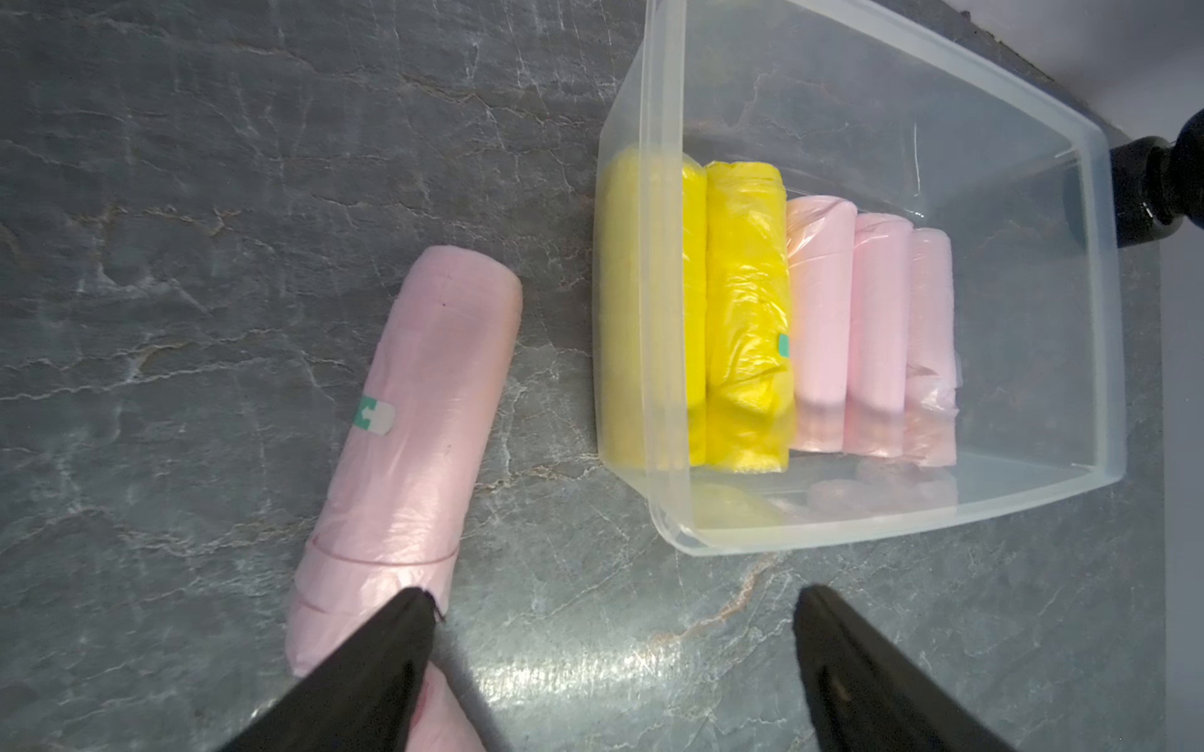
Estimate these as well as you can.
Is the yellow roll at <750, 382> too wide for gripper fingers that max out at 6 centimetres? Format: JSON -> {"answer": false}
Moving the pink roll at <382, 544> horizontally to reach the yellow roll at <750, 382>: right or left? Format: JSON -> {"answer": "right"}
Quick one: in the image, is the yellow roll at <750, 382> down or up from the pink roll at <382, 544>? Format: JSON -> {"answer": "up"}
